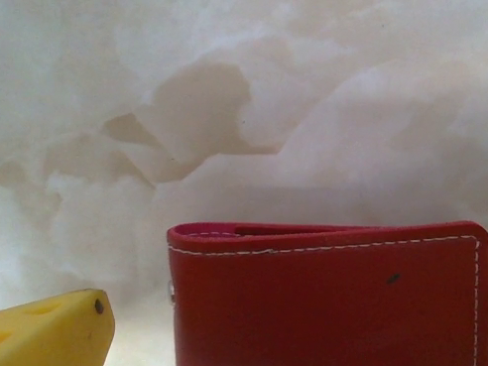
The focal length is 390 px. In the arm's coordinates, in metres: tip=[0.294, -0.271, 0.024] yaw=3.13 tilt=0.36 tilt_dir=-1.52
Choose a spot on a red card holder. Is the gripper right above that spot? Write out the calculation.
Red card holder: pixel (294, 314)
Going straight down, the gripper lands at: (305, 312)
Offset right in the picture ≈ -0.003 m
Offset up in the picture ≈ 0.003 m
Picture right, in the arm's axes = (cos(yaw), sin(yaw)) = (cos(3.13), sin(3.13)) = (-1.000, 0.012)
Picture up, in the arm's axes = (-sin(yaw), cos(yaw)) = (-0.012, -1.000)
Move = offset right × picture right + offset up × picture up = -0.003 × (-1.000, 0.012) + 0.003 × (-0.012, -1.000) = (0.003, -0.003) m
New position = tip + move = (0.294, -0.271) + (0.003, -0.003) = (0.297, -0.274) m
Distance to move = √(0.003² + (-0.003)²) = 0.004 m
Lined up (within 0.02 m)? 0.004 < 0.02, so yes
